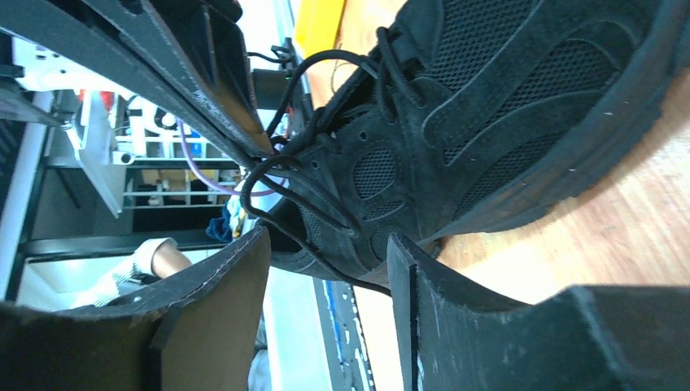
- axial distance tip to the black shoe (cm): 2
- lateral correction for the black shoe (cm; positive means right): 6
